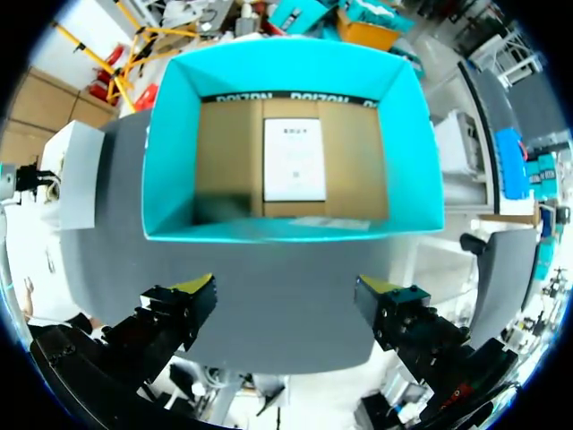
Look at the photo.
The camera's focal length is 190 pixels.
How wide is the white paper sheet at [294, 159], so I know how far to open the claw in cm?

approximately 11.5 cm

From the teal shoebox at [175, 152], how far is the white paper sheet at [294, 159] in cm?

approximately 21.4 cm

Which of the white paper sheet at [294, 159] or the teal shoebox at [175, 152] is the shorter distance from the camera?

the teal shoebox

